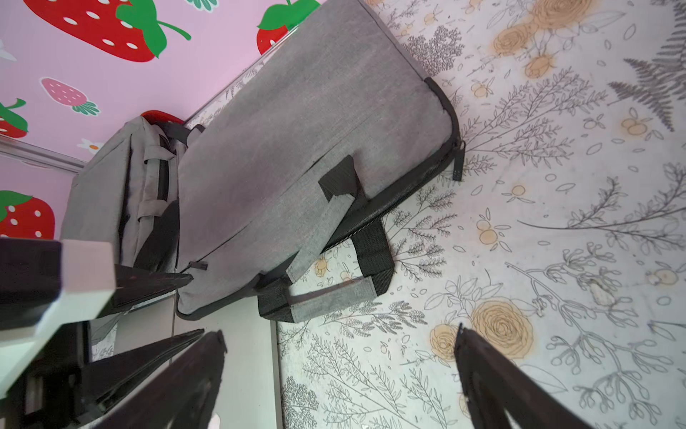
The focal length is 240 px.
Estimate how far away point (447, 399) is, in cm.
19.0
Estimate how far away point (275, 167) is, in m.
0.311
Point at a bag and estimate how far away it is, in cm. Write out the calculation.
Pixel: (337, 133)
Opposite edges: (194, 319), (424, 70)
Size in pixels = sqrt((424 - 194)^2 + (319 - 70)^2) = 339 px
True size: about 37.4 cm
Distance = focal length * true size / size in pixels = 240 * 37.4 / 339 = 26.5 cm
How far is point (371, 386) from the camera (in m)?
0.222
